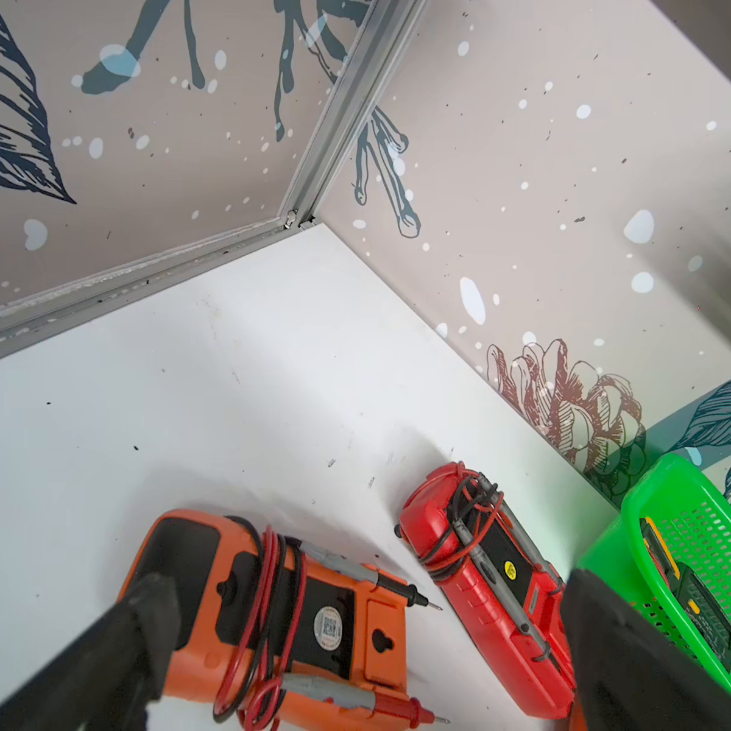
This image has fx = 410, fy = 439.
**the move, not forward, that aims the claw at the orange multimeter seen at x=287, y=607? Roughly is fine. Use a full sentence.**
Aiming the tool tip at the orange multimeter seen at x=287, y=607 without moving forward requires 5 centimeters to the left and 13 centimeters down.

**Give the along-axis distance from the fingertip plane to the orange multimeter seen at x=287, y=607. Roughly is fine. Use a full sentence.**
The along-axis distance from the fingertips to the orange multimeter seen at x=287, y=607 works out to 8 centimeters.

